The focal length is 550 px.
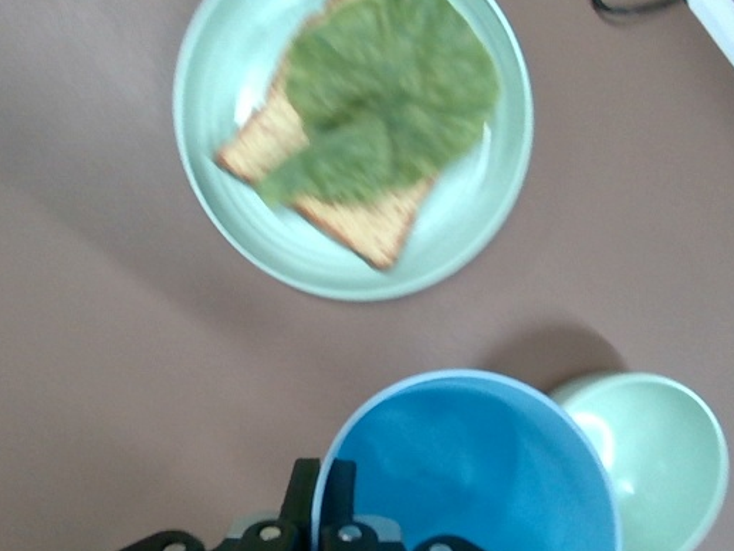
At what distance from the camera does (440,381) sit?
0.164 meters

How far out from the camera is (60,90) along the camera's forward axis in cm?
30.5

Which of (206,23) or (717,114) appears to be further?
(717,114)

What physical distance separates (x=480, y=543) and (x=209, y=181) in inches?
9.05

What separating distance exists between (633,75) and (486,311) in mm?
179

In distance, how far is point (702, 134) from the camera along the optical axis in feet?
1.226

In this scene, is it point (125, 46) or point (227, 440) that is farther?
point (227, 440)

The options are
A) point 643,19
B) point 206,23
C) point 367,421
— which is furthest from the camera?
point 643,19

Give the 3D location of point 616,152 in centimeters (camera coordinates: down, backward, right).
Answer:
(-8.0, -36.5, 16.3)

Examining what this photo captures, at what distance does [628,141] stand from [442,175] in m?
0.133

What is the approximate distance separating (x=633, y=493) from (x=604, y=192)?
20.5cm

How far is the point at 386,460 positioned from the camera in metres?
0.193

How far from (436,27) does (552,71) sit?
8.7cm

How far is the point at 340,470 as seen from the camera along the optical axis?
0.493 ft

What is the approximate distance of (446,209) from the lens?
339 mm

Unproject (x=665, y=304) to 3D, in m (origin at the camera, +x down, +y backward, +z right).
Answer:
(0.021, -0.383, 0.207)

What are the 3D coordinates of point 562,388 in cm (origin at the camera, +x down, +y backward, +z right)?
(7.5, -36.4, 13.1)

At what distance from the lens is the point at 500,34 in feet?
1.056

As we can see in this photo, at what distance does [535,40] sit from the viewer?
34.8cm

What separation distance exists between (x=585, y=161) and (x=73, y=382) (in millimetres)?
349

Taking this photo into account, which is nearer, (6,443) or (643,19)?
(6,443)

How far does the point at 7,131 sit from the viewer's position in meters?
0.303

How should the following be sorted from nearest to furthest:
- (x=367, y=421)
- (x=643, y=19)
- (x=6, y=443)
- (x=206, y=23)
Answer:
(x=367, y=421)
(x=206, y=23)
(x=6, y=443)
(x=643, y=19)
